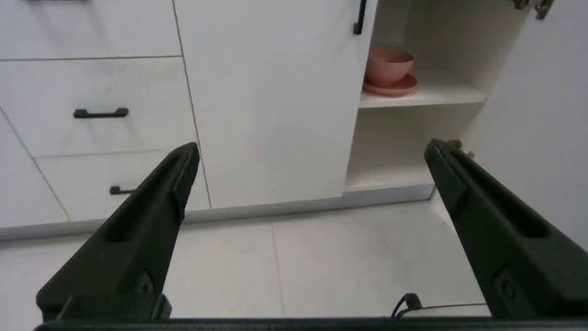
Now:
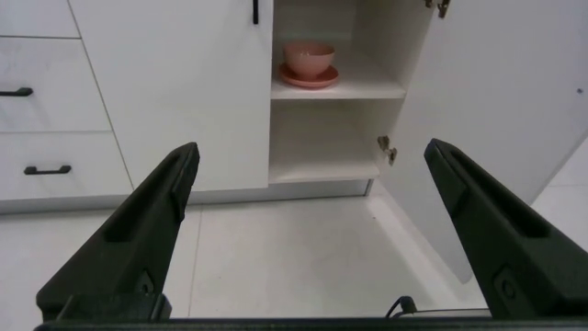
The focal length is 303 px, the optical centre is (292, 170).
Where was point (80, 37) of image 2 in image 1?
[182, 54]
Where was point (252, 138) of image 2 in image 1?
[334, 148]
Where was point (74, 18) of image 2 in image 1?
[180, 36]
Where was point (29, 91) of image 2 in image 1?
[125, 112]
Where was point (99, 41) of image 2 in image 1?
[201, 58]
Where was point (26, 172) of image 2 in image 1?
[111, 192]
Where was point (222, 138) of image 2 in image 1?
[306, 149]
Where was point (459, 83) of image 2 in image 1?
[563, 86]
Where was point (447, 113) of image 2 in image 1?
[545, 117]
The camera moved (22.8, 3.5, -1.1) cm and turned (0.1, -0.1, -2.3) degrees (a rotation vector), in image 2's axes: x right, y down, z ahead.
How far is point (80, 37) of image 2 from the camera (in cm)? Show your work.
Match in image 1: (182, 54)
Lens distortion: small
With the camera's turn undone = (182, 54) rotated by (-0.1, 0.1, 2.3) degrees = (187, 50)
Disparity in x = 187 − 80 = 107 px
Pixels from centre = 187 − 292 = -105 px
Depth = (focal length × move right − pixels from centre × move ahead) ÷ disparity = (303 × 22.8 − (-105) × (-1.1)) ÷ 107 = (6908.4 − 115.5) ÷ 107 = 6792.9 ÷ 107 = 63.5 cm
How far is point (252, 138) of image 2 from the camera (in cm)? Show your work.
Match in image 1: (334, 148)
Lens distortion: small
With the camera's turn undone = (334, 148) rotated by (-0.1, 0.1, 2.3) degrees = (335, 150)
Disparity in x = 335 − 252 = 83 px
Pixels from centre = 335 − 292 = 43 px
Depth = (focal length × move right − pixels from centre × move ahead) ÷ disparity = (303 × 22.8 − 43 × (-1.1)) ÷ 83 = (6908.4 − (-47.3)) ÷ 83 = 6955.7 ÷ 83 = 83.8 cm
